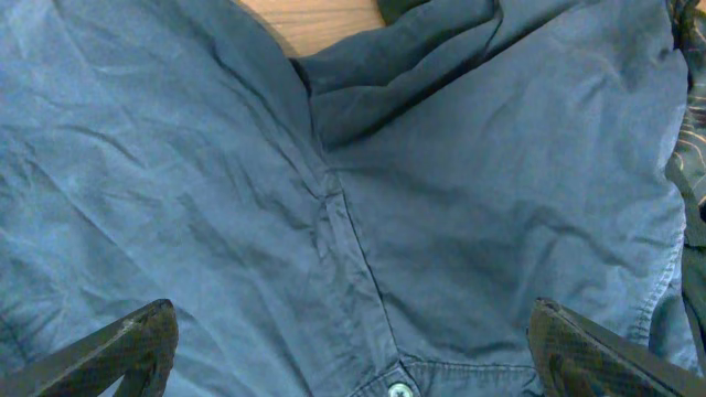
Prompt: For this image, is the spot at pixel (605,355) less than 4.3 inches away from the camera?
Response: yep

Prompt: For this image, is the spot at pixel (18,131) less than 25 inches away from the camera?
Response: yep

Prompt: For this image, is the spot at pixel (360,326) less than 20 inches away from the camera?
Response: yep

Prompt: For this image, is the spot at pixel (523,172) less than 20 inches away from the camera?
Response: yep

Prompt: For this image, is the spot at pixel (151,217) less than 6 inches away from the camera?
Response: nope

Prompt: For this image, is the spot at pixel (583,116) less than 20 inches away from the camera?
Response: yep

